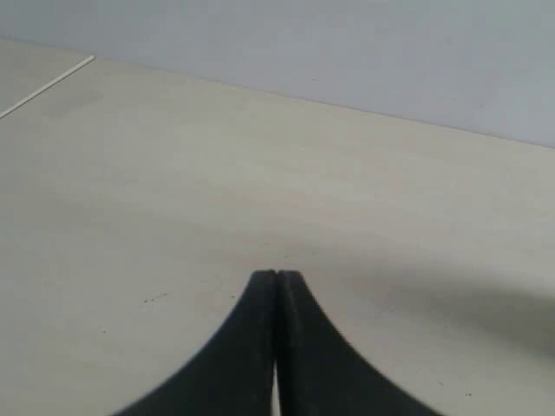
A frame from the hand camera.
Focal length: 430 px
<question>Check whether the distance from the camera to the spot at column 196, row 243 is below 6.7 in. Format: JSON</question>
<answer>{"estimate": false}</answer>
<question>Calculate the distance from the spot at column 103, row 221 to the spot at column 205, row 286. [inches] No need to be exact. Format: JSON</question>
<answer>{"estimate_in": 5}</answer>
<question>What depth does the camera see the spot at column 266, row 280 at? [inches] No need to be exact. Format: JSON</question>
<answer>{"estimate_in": 4}</answer>
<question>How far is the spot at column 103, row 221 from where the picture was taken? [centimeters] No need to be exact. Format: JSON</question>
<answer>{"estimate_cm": 39}</answer>
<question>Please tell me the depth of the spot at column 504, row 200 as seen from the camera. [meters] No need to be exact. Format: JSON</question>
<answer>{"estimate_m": 0.51}</answer>
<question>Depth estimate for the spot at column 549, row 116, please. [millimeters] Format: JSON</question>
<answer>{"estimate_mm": 628}</answer>
